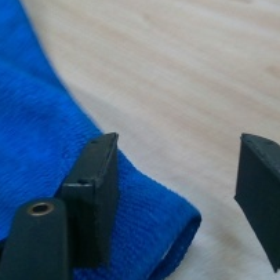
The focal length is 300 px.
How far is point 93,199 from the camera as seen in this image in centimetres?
6.9

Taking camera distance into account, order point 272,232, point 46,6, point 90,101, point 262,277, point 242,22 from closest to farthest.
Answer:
point 272,232
point 262,277
point 90,101
point 242,22
point 46,6

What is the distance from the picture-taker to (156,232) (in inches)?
3.59

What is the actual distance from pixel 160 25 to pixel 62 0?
0.264 ft

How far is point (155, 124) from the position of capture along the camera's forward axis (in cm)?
15.9

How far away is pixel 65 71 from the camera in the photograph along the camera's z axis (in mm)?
186

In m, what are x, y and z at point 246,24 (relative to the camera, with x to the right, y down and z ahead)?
(0.070, -0.077, 0.194)

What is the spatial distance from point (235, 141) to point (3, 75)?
0.12 metres

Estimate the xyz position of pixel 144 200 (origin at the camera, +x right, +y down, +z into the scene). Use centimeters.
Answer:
(0.1, 2.0, 9.8)

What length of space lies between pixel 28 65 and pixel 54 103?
0.06 m

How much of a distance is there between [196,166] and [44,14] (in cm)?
15.9

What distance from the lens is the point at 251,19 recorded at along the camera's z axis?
0.642ft

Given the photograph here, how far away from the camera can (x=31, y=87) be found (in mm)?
144

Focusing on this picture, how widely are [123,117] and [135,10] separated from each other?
93 mm

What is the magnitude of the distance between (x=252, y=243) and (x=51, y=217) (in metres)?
0.09

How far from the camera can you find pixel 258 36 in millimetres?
187

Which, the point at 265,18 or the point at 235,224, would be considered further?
the point at 265,18

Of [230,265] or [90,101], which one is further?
[90,101]

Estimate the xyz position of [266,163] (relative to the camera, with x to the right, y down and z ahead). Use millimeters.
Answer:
(34, 6, 79)

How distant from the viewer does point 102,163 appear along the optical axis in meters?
0.08

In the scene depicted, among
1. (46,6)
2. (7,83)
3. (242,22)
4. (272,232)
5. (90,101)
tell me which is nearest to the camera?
(272,232)

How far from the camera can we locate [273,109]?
6.19 inches

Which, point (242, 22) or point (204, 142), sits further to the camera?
point (242, 22)
